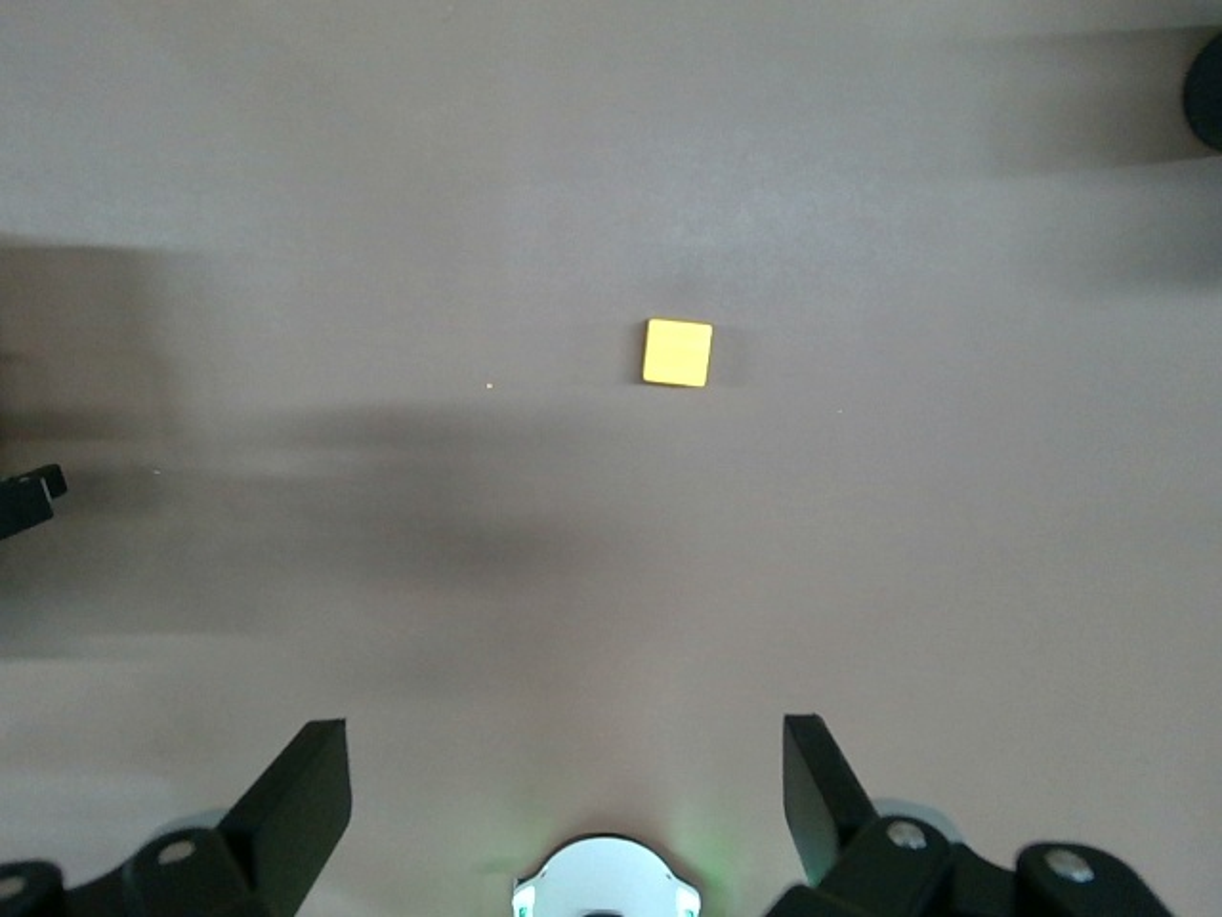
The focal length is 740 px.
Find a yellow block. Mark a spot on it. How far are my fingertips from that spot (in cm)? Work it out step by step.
Where the fingertips would meet: at (567, 730), depth ≈ 16.4 cm
Yellow block: at (678, 352), depth ≈ 58.4 cm
Ahead = object depth - fingertip depth = 58.4 - 16.4 = 42.0 cm
Right of the fingertips ≈ 6.0 cm
Down from the fingertips ≈ -14.6 cm
Total distance = √(ahead² + right² + down²) = √(42.0² + 6.0² + (-14.6)²) = 44.9 cm
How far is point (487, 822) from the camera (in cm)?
73.0
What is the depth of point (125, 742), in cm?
72.2
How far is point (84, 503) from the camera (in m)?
0.67
